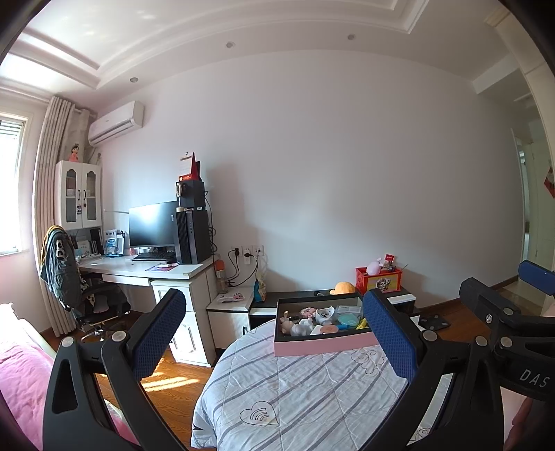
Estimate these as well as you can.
Question: Tell me how far it is between pixel (262, 65) and pixel (127, 133).
A. 1.56 meters B. 0.66 meters C. 1.01 meters
Answer: A

Question: depth of pixel (309, 194)
A. 0.51 meters B. 0.91 meters C. 1.61 meters
Answer: C

Question: Estimate the camera's range to pixel (262, 65).
A. 1.58 meters B. 3.07 meters
Answer: A

Question: Depth-wise, pixel (391, 344) or pixel (158, 134): which comes first?
A. pixel (158, 134) B. pixel (391, 344)
Answer: B

Question: Distance, pixel (277, 89) to pixel (230, 116)?
A. 0.16 meters B. 0.28 meters C. 0.48 meters D. 0.10 meters
Answer: C

Question: What is the depth value of pixel (277, 89)?
A. 7.38 meters B. 1.59 meters C. 3.42 meters D. 15.93 meters
Answer: B

Question: Could you estimate how far pixel (127, 133) is from the camera?
A. 3.75 meters B. 1.76 meters
Answer: B

Question: Give me the range from the camera to pixel (230, 116).
A. 3.05 meters B. 1.64 meters C. 5.67 meters
Answer: B

